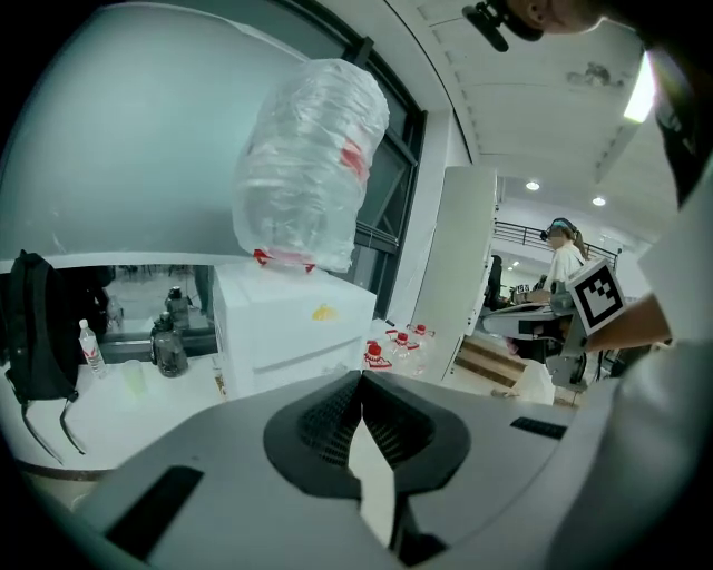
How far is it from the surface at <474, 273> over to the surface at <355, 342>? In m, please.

1.116 metres.

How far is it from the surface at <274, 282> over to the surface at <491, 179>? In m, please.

1.555 metres.

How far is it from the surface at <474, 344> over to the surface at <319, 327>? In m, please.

2.327 metres.

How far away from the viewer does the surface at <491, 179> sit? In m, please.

0.946 metres.

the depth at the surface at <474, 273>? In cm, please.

108.2 centimetres.

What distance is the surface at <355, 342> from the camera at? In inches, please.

15.3 inches.

